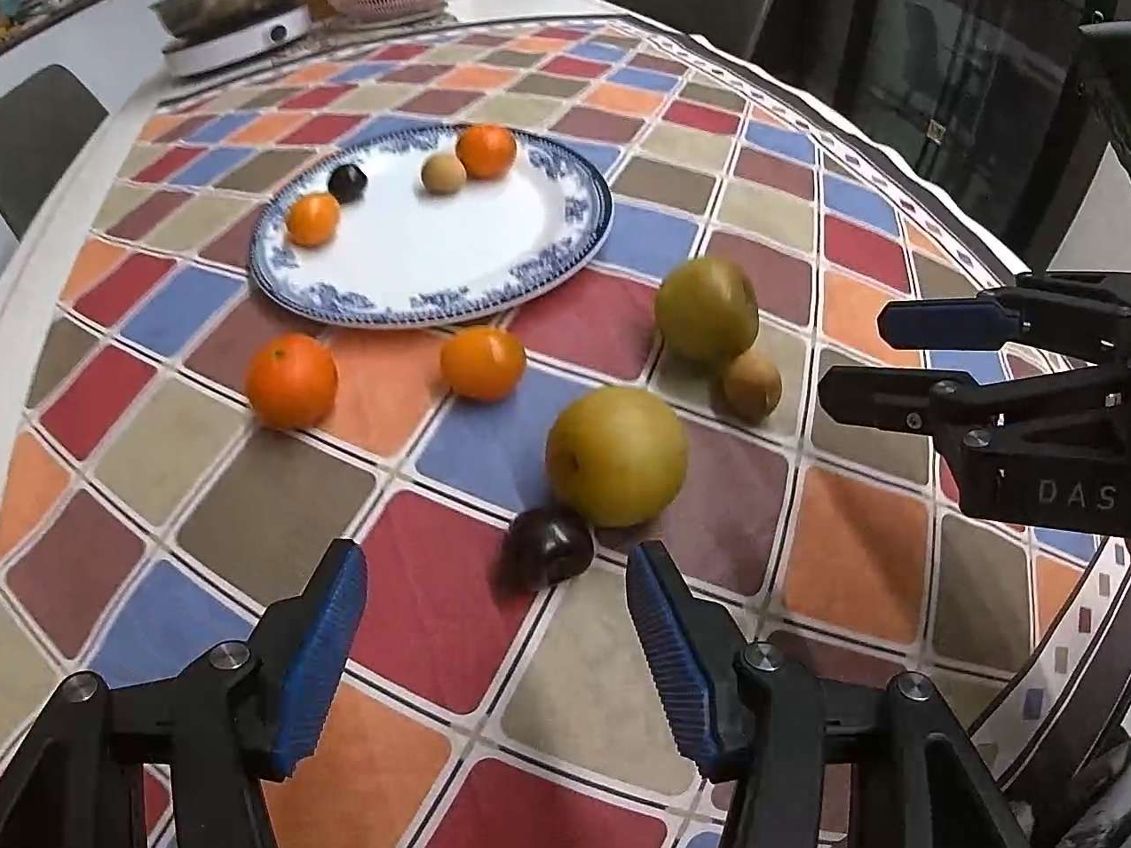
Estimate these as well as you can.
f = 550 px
Q: Sweeping your gaze from the left side of the picture, which of the hotplate or the dark plum would you notice earlier?
[A] the hotplate
[B] the dark plum
A: A
Q: If the arm carries something sideways from the yellow pear @ (616,456) to the hotplate, which direction does it move across the picture, left or right?
[A] left
[B] right
A: A
Q: If both were the same real size, which would look bigger in the photo: the hotplate or the dark plum?
[A] the hotplate
[B] the dark plum
A: B
Q: Does the hotplate fail to be nearer the camera than the dark plum?
[A] yes
[B] no
A: A
